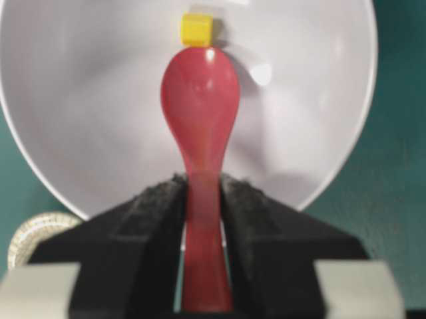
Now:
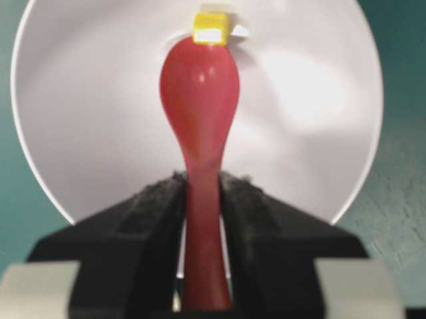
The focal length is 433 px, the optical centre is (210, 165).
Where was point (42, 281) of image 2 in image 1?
on the gripper
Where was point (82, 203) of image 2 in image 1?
[41, 141]
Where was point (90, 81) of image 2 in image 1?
[76, 20]
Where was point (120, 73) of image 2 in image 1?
[109, 22]
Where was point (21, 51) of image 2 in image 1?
out of view
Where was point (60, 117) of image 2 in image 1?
[37, 46]
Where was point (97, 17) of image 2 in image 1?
out of view
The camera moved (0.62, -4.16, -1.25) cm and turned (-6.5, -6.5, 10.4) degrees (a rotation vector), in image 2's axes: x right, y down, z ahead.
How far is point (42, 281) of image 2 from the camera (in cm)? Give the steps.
Same point in image 1: it moves with the camera, so can't triangulate
Depth by eye ≈ 7.2 cm
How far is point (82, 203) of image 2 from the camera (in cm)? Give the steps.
Same point in image 1: (41, 141)
Lens distortion: small
Corrected for the turn = (41, 141) rotated by (6.5, 6.5, -10.4) degrees = (88, 119)
Disparity in y = 119 − 203 = -84 px
Pixels from centre = 119 − 165 = -46 px
Depth = (focal length × move down − pixels from centre × move ahead) / disparity = (433 × (-4.16) − (-46) × (-1.25)) / (-84) = (-1801.28 − 57.5) / (-84) = -1858.78 / (-84) = 22.1 cm
